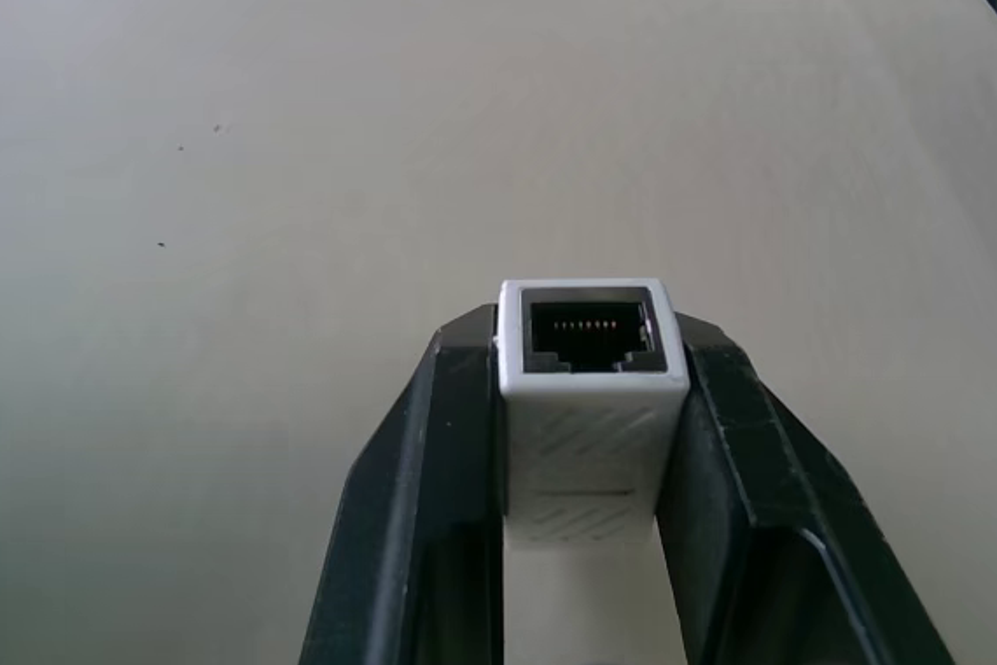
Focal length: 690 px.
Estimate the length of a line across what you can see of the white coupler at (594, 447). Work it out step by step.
Real span ~ 3.4 cm
Edge pixels: (591, 278), (597, 544)
Span in pixels = sqrt((597 - 591)**2 + (544 - 278)**2) = 266 px
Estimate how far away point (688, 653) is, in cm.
7.0
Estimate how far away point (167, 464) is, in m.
0.102
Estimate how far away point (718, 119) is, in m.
0.166
